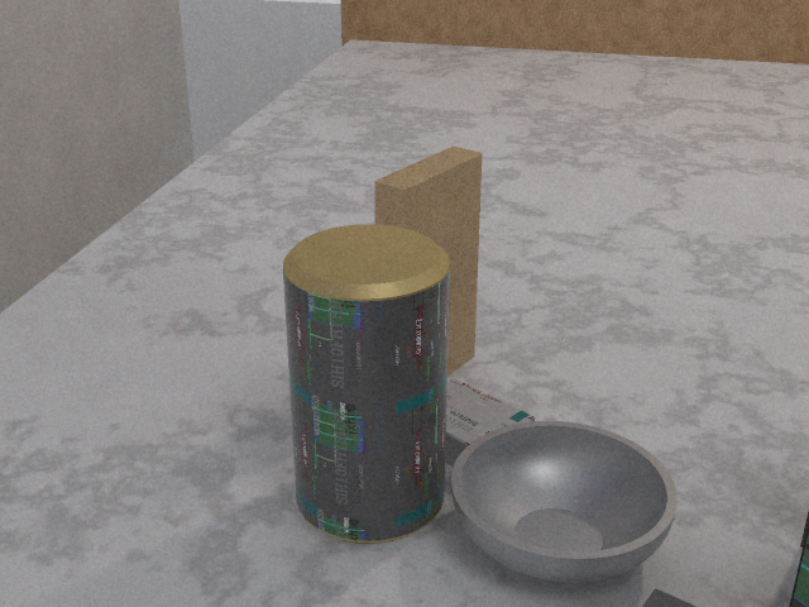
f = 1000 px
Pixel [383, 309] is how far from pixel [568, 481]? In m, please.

0.14

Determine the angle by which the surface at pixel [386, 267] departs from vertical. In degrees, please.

90

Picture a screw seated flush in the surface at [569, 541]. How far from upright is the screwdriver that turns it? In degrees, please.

0

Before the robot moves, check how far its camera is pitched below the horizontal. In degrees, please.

27

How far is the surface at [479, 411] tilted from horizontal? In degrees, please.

0

